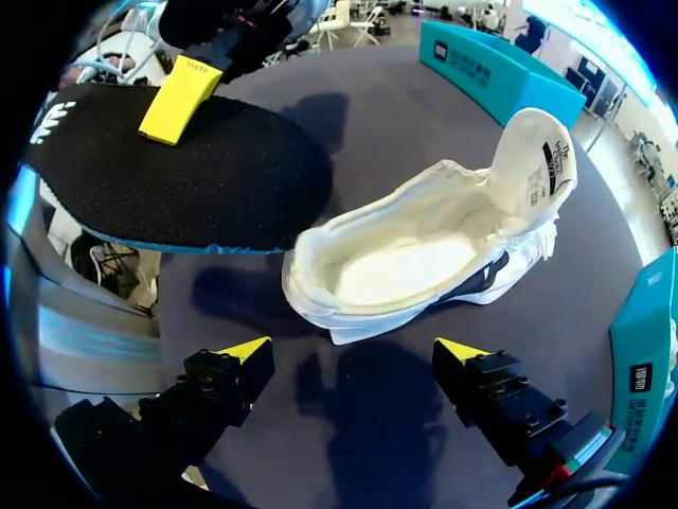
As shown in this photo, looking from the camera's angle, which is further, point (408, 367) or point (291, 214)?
point (408, 367)

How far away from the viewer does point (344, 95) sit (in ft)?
1.159

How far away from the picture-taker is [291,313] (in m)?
0.215

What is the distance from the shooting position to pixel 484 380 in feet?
0.217

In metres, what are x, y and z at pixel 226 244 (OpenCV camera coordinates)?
(-0.050, -0.006, 0.077)

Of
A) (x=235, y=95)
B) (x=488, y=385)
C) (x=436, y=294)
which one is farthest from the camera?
(x=235, y=95)

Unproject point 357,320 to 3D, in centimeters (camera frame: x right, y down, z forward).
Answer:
(0.2, 3.6, 13.1)

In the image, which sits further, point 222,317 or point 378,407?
point 222,317

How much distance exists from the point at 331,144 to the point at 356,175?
77 millimetres

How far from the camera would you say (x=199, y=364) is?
0.204 feet

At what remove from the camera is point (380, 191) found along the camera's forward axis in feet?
0.847

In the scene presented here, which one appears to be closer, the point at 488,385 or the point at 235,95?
the point at 488,385

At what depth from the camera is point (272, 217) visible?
9.7 cm

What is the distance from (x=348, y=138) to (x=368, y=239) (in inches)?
8.18

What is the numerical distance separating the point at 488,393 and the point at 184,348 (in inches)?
12.09

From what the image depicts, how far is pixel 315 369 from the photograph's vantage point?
7.64 inches

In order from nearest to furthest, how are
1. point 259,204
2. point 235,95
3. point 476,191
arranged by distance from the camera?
point 259,204
point 476,191
point 235,95

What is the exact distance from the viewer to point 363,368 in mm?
192

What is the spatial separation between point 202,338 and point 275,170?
0.736 feet

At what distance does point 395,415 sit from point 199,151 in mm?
244

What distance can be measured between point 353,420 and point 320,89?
1.850 ft

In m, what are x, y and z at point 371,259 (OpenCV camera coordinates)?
(0.015, -0.001, 0.189)

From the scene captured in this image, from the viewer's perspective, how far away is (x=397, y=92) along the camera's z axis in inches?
13.67
